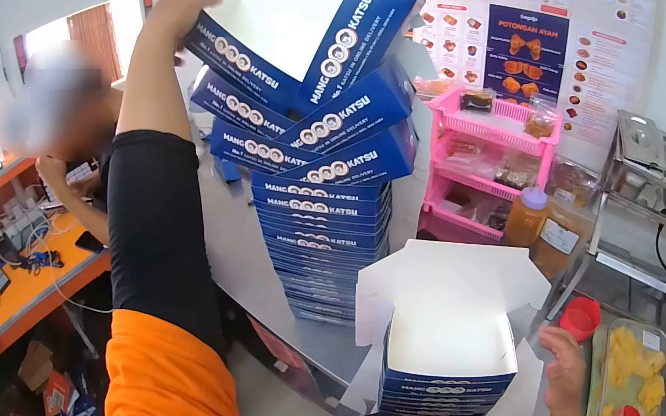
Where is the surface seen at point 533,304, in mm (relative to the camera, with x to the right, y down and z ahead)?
(298, 153, 411)

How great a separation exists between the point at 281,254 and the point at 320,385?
45.54 inches

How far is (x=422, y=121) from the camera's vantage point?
0.43 metres

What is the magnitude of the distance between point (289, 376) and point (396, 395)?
1179 millimetres

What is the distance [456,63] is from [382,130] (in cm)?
62.4

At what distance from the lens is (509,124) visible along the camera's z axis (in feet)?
2.35

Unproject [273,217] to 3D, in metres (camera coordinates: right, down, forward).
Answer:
(-0.084, 0.013, 0.454)

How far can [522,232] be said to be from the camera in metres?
0.64

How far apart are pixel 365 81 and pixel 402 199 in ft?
0.88

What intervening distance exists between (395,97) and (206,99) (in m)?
0.23

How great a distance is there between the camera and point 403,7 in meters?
0.25

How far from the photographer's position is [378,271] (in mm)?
430

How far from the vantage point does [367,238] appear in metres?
0.43

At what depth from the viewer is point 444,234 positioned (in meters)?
0.86

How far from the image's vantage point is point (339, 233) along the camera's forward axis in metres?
0.43

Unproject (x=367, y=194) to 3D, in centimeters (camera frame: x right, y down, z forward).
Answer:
(4.1, -1.6, 38.6)

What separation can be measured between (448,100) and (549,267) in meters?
0.52

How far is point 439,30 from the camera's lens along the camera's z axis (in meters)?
0.76
